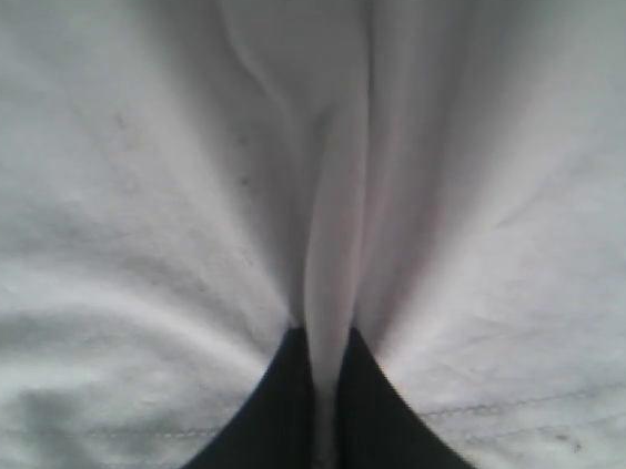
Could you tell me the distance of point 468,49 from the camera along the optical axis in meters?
0.103

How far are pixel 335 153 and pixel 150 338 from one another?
0.063m

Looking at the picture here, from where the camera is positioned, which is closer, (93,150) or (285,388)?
(285,388)

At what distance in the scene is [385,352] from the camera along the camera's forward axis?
130 mm

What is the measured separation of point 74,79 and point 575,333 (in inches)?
4.85

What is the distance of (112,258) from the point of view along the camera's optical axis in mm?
122

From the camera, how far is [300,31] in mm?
100

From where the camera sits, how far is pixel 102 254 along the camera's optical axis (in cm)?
12.1

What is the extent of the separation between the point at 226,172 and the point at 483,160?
0.053 m

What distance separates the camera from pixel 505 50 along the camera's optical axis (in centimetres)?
10.3

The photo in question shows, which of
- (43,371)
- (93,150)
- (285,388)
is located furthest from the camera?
(43,371)

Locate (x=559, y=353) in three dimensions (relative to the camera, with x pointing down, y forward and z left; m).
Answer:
(0.029, 0.134, -0.060)

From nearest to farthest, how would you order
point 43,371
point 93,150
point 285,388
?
point 285,388
point 93,150
point 43,371

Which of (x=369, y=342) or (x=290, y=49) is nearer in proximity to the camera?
(x=290, y=49)

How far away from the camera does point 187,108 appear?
108mm

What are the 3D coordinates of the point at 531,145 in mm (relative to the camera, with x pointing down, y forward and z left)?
(-18, 111, -44)

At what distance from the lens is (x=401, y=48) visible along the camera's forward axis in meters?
0.101

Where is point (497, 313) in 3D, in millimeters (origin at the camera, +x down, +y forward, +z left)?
(18, 129, -43)

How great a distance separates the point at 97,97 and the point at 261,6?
0.122 feet

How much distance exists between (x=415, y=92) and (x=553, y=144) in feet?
0.102

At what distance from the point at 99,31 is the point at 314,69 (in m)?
0.041

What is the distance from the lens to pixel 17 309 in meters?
0.125
